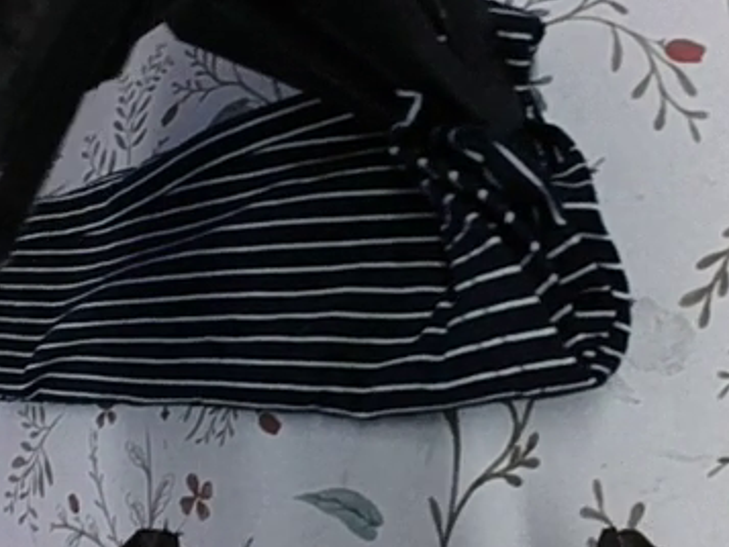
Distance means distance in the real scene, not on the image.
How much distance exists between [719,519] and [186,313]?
15.8 cm

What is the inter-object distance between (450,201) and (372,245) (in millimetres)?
29

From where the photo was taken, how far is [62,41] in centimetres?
8.3

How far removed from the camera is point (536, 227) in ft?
0.48

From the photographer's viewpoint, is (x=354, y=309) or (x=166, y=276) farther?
(x=166, y=276)

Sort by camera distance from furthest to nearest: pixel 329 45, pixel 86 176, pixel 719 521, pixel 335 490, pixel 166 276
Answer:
1. pixel 86 176
2. pixel 166 276
3. pixel 335 490
4. pixel 329 45
5. pixel 719 521

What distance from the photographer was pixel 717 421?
13.1 centimetres

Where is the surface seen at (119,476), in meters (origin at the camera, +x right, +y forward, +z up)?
(-0.083, 0.220, -0.070)

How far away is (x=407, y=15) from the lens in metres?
0.13

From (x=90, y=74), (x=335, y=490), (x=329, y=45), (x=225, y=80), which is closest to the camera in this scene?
(x=90, y=74)

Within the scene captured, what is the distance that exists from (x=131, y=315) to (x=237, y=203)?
5.4cm

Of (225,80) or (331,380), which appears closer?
(331,380)

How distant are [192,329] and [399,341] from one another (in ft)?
0.23

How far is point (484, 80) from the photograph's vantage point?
0.15m

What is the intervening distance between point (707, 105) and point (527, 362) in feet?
0.24

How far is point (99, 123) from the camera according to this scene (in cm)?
28.2

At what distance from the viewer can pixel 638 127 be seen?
156mm

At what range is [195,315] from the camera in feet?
0.68

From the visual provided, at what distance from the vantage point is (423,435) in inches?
6.57

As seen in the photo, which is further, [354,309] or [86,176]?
[86,176]

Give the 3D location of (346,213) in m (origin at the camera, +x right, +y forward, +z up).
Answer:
(-0.005, 0.186, 0.016)

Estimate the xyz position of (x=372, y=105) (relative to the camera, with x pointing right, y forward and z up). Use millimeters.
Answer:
(2, 151, 37)
